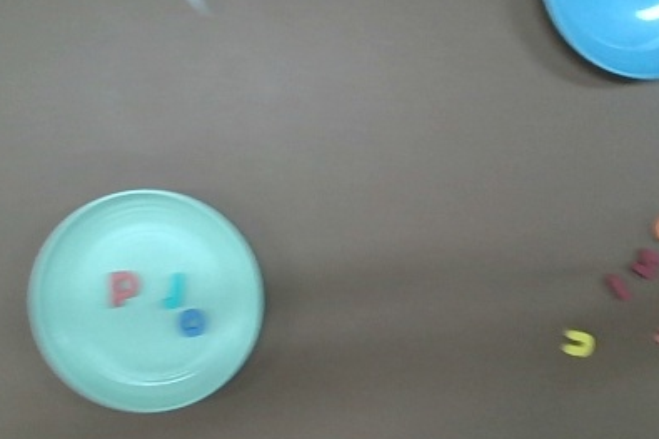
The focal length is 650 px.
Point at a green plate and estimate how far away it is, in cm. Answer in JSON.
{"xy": [144, 291], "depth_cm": 57.8}
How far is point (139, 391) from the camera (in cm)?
57.8
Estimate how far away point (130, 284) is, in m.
0.576
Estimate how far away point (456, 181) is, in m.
0.597
